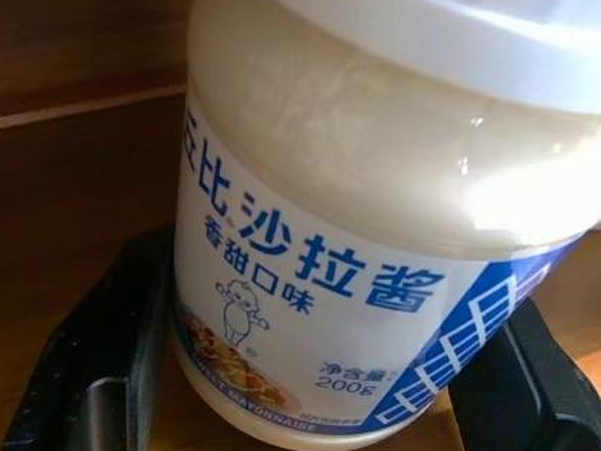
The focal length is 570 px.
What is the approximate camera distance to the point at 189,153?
0.230ft

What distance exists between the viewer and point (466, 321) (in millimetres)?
70

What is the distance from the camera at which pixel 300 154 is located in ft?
0.18

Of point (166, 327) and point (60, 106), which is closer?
point (166, 327)

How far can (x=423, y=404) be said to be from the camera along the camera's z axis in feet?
0.29

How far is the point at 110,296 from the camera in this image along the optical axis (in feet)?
0.27

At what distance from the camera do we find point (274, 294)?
69 millimetres

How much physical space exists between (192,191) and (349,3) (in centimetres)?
3.2

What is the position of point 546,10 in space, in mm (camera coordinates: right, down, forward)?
(20, -18, 47)

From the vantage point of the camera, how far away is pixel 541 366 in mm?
81

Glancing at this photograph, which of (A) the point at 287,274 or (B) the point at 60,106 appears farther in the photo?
(B) the point at 60,106

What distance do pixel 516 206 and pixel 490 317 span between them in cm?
2.0

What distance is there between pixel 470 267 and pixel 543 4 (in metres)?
0.03

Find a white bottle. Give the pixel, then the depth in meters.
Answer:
[390,194], 0.055 meters

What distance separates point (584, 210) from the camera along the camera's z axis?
60 mm

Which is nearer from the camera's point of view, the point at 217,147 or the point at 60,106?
the point at 217,147

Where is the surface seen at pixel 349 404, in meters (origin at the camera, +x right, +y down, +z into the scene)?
(0.007, 0.026, 0.082)

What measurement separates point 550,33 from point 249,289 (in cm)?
4.3
